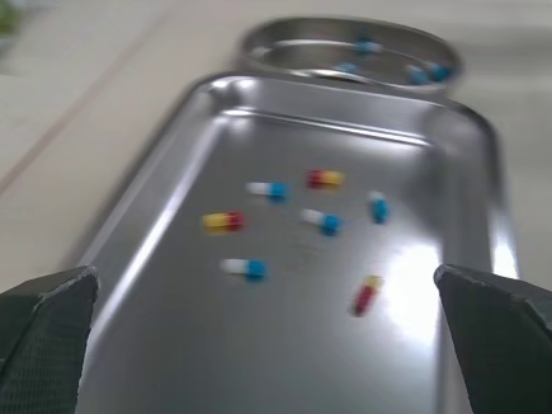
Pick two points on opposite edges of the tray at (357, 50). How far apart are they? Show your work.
Physical size ≈ 17.6 cm
Edge pixels: (245, 35), (461, 65)
Size in pixels = √((461 − 245)² + (65 − 35)²) = 218 px
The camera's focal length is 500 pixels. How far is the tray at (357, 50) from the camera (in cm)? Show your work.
Distance = focal length × physical size / size in pixels = 500 × 17.6 / 218 = 40.4 cm
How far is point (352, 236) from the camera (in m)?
0.285
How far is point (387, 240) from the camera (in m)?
0.283
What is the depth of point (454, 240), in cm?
27.3
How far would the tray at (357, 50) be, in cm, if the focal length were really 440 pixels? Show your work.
Distance = focal length × physical size / size in pixels = 440 × 17.6 / 218 = 35.5 cm
